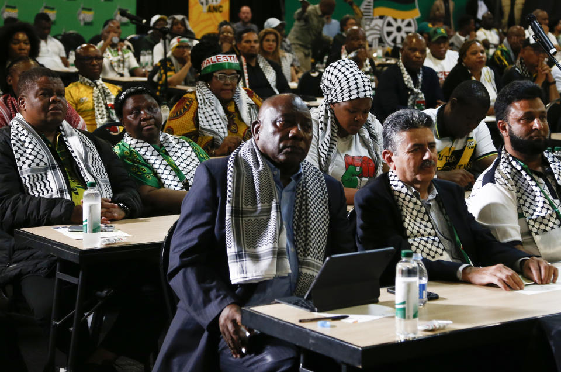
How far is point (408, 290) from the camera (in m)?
1.86
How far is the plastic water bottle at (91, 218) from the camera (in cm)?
312.7
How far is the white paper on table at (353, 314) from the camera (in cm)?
199.7
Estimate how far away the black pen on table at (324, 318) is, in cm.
191.7
